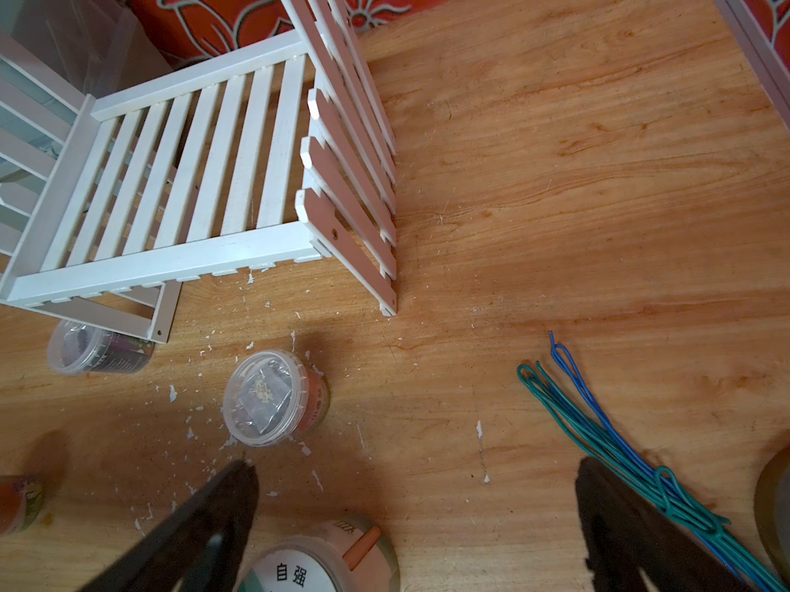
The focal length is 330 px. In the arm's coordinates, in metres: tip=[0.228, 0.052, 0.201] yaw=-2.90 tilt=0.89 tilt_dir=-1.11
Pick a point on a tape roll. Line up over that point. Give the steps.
Tape roll: at (774, 507)
Spot straight below the gripper: (475, 452)
Error right in the picture ≈ 0.176 m
Error up in the picture ≈ -0.024 m
Picture right, in the arm's axes = (cos(yaw), sin(yaw)) = (cos(-2.90), sin(-2.90)) = (-0.971, -0.239)
Picture up, in the arm's axes = (-sin(yaw), cos(yaw)) = (0.239, -0.971)
Move = error right × picture right + error up × picture up = 0.176 × (-0.971, -0.239) + (-0.024) × (0.239, -0.971) = (-0.177, -0.019) m
Target = tip + move = (0.228, 0.052) + (-0.177, -0.019) = (0.051, 0.033) m
Distance to move = √((-0.177)² + (-0.019)²) = 0.178 m
Lined up before moving (within 0.02 m)? 0.178 ≥ 0.02, so no
